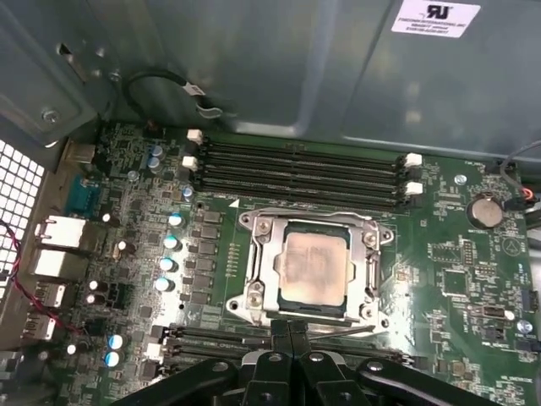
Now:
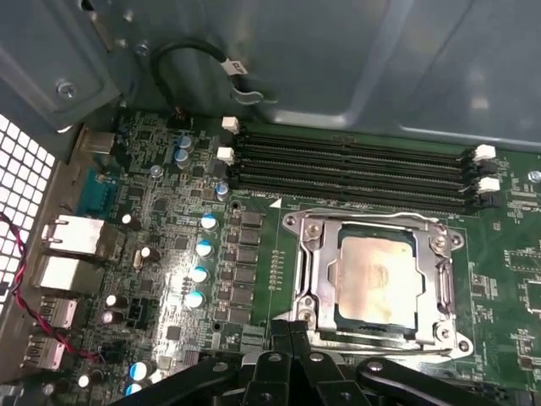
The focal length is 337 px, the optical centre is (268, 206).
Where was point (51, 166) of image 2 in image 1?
[41, 175]
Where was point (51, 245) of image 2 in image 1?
[42, 241]
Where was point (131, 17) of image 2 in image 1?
[103, 53]
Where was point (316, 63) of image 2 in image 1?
[262, 87]
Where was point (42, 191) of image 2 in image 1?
[34, 196]
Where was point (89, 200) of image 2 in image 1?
[75, 201]
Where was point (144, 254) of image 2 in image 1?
[120, 247]
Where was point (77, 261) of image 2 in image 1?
[64, 253]
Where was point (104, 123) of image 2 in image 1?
[88, 134]
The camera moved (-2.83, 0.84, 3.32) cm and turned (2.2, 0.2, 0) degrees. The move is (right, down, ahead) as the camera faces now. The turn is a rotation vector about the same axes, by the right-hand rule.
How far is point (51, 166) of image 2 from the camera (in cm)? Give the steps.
In image 1: (41, 175)
Lens distortion: small
Corrected for the turn = (41, 175) rotated by (-2.2, -0.2, 0) degrees = (40, 188)
Shift in y = 188 − 166 = 22 px
Pixels from centre = 188 − 206 = -18 px
Depth = (focal length × move down − pixels from centre × move ahead) ÷ shift = (337 × 0.84 − (-18) × 3.32) ÷ 22 = (283.08 − (-59.76)) ÷ 22 = 342.84 ÷ 22 = 15.6 cm
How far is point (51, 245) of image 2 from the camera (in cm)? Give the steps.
In image 1: (42, 241)
Lens distortion: small
Corrected for the turn = (42, 241) rotated by (-2.2, -0.2, 0) degrees = (39, 254)
Shift in x = 39 − 51 = -12 px
Pixels from centre = 39 − 268 = -229 px
Depth = (focal length × move right − pixels from centre × move ahead) ÷ shift = (337 × (-2.83) − (-229) × 3.32) ÷ (-12) = (-953.71 − (-760.28)) ÷ (-12) = -193.43 ÷ (-12) = 16.1 cm
